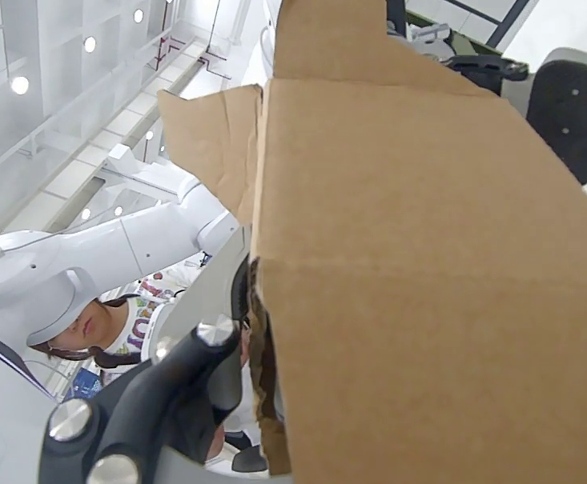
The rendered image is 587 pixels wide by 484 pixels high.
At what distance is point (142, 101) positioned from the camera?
614.0cm

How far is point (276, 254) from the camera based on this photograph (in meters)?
0.069

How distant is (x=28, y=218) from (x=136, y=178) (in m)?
1.521

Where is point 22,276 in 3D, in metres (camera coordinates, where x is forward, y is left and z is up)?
(0.421, 0.316, -0.039)

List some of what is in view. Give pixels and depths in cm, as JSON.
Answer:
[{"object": "carton", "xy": [453, 326], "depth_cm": 6.2}]

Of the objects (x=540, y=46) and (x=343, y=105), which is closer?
(x=343, y=105)

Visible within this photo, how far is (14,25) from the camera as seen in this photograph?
3.982 metres

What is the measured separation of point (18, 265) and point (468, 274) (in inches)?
19.74

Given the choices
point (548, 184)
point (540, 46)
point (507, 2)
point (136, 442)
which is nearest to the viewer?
point (136, 442)

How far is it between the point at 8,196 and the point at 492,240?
5.999 metres

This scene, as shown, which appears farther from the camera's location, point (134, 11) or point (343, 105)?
point (134, 11)

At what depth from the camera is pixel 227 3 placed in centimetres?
566.3

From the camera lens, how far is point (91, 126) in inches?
222.62

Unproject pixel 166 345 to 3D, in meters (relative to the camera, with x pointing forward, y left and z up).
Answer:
(0.086, 0.029, -0.023)

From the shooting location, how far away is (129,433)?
63 mm

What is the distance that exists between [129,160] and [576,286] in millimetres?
6147

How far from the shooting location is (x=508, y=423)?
5.6 cm

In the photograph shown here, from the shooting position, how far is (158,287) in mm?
953
